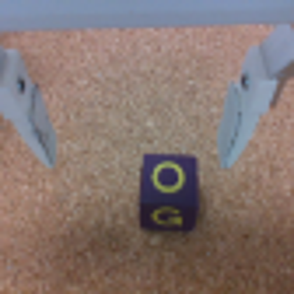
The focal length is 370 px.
The breadth of the block is about 3 cm.
The camera is separated from the block by 22 cm.
